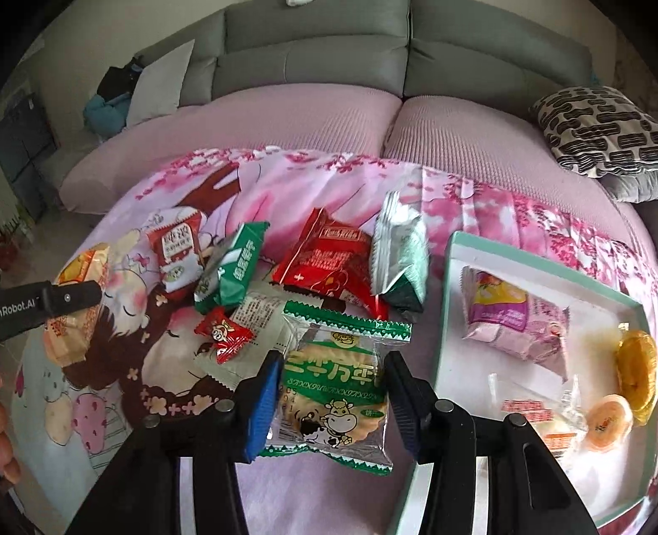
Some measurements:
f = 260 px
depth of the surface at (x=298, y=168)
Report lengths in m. The surface at (x=298, y=168) sits about 0.311 m away.
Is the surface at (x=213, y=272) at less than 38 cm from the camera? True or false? true
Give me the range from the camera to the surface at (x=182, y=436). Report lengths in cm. Approximately 5.9 cm.
